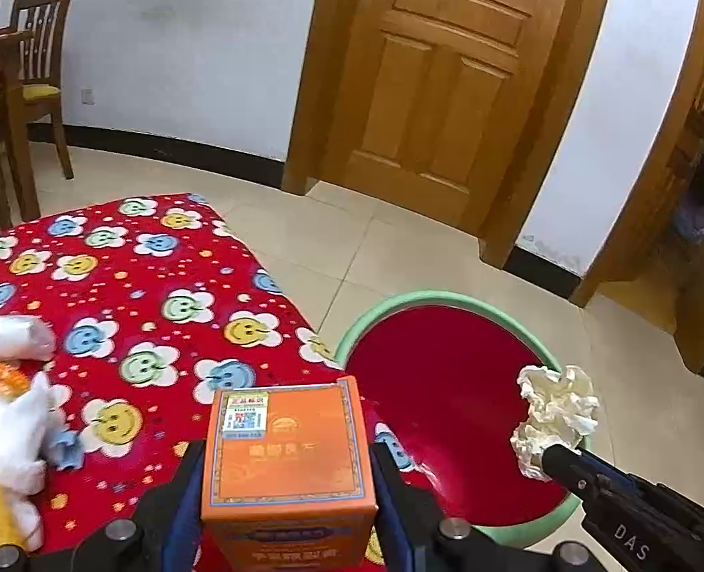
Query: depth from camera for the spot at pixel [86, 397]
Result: 0.192 m
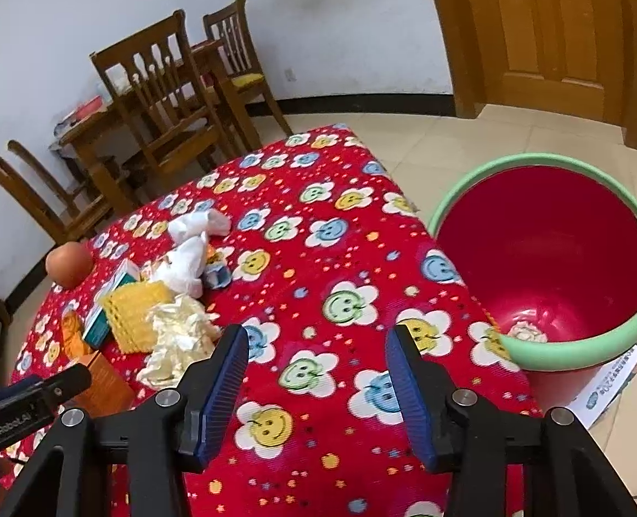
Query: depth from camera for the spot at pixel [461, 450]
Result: 0.062 m
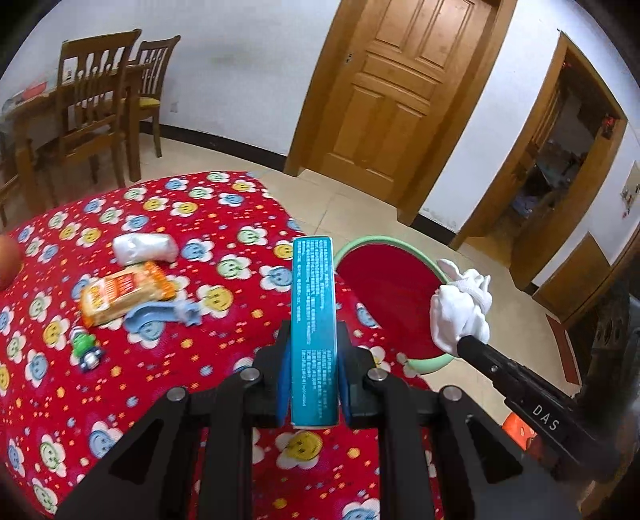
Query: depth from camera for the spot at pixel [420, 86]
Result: 1.200 m
